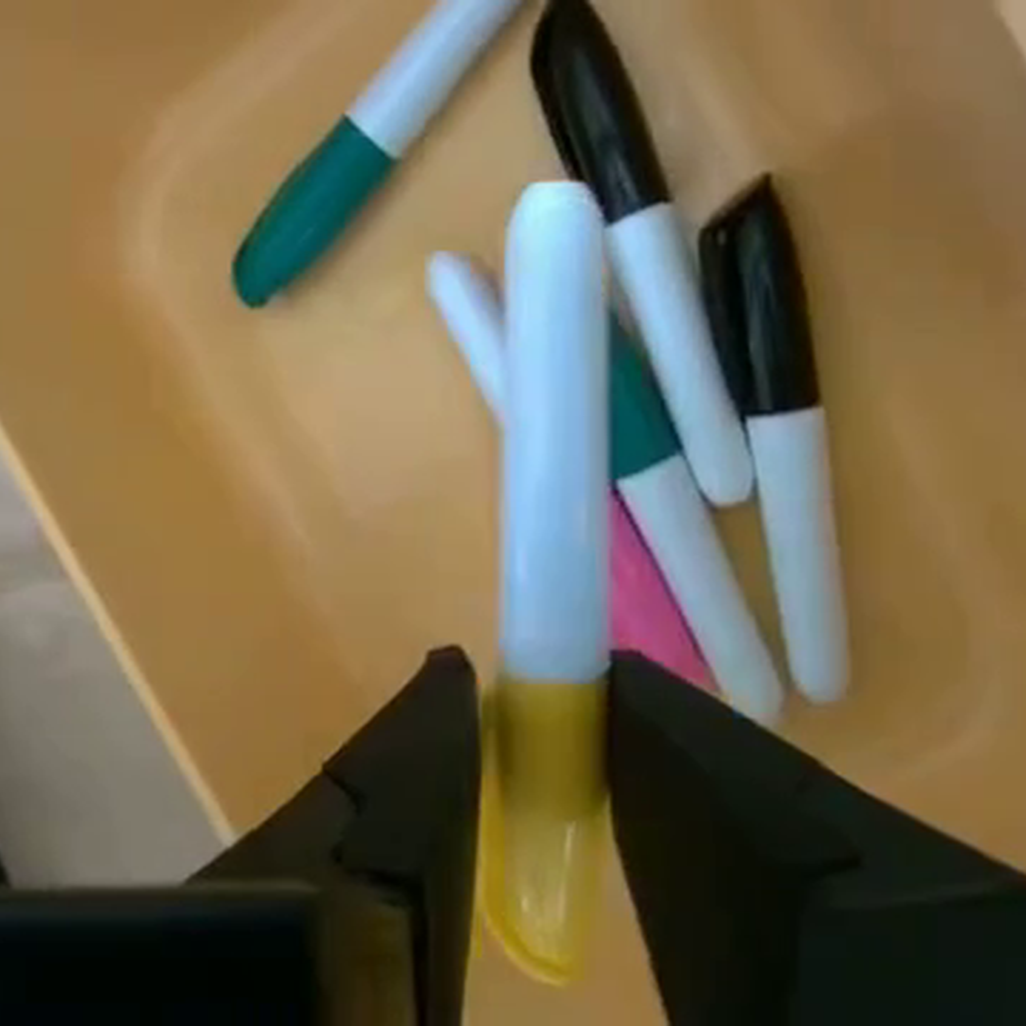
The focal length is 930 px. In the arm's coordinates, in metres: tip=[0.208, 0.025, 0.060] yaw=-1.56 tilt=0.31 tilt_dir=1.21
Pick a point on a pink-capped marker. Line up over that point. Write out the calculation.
Pink-capped marker: at (668, 634)
Going straight down, the gripper lands at: (529, 683)
Error right in the image ~ 0.014 m
Error up in the image ~ -0.011 m (measured in the arm's xy plane; from this camera angle, the point appears above the landing spot)
Image right, in the arm's axes = (cos(yaw), sin(yaw)) = (cos(-1.56), sin(-1.56)) = (0.011, -1.000)
Image up, in the arm's axes = (-sin(yaw), cos(yaw)) = (1.000, 0.011)
Move = error right * image right + error up * image up = 0.014 * (0.011, -1.000) + (-0.011) * (1.000, 0.011) = (-0.011, -0.014) m
New position = tip + move = (0.208, 0.025) + (-0.011, -0.014) = (0.197, 0.011) m
Length of the move = sqrt((-0.011)**2 + (-0.014)**2) = 0.018 m
Already lined up (within 0.02 m)? 0.018 < 0.02, so yes
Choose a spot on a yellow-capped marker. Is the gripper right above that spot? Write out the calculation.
Yellow-capped marker: at (548, 685)
Going straight down, the gripper lands at: (529, 683)
Error right in the image ~ 0.005 m
Error up in the image ~ 0.005 m
Image right, in the arm's axes = (cos(yaw), sin(yaw)) = (cos(-1.56), sin(-1.56)) = (0.011, -1.000)
Image up, in the arm's axes = (-sin(yaw), cos(yaw)) = (1.000, 0.011)
Move = error right * image right + error up * image up = 0.005 * (0.011, -1.000) + 0.005 * (1.000, 0.011) = (0.005, -0.005) m
New position = tip + move = (0.208, 0.025) + (0.005, -0.005) = (0.213, 0.020) m
Length of the move = sqrt(0.005**2 + (-0.005)**2) = 0.007 m
Lined up (within 0.02 m)? 0.007 < 0.02, so yes
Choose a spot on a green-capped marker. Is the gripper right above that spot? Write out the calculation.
Green-capped marker: at (351, 158)
Going straight down, the gripper lands at: (529, 683)
Error right in the image ~ -0.044 m
Error up in the image ~ 0.068 m
Image right, in the arm's axes = (cos(yaw), sin(yaw)) = (cos(-1.56), sin(-1.56)) = (0.011, -1.000)
Image up, in the arm's axes = (-sin(yaw), cos(yaw)) = (1.000, 0.011)
Move = error right * image right + error up * image up = -0.044 * (0.011, -1.000) + 0.068 * (1.000, 0.011) = (0.068, 0.045) m
New position = tip + move = (0.208, 0.025) + (0.068, 0.045) = (0.276, 0.070) m
Length of the move = sqrt(0.068**2 + 0.045**2) = 0.082 m
Lined up (within 0.02 m)? 0.082 >= 0.02, so no
